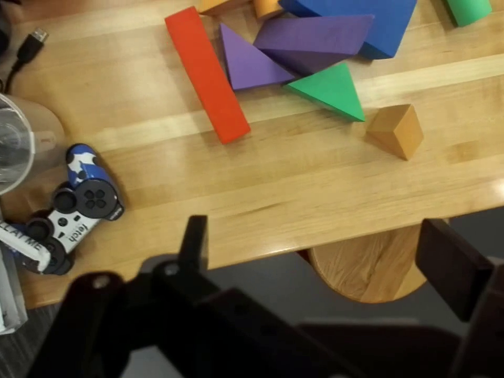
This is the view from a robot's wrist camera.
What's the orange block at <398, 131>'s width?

approximately 2.6 inches

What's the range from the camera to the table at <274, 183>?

approximately 19.6 inches

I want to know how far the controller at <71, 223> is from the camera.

approximately 17.1 inches

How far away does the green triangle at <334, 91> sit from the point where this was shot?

approximately 17.6 inches

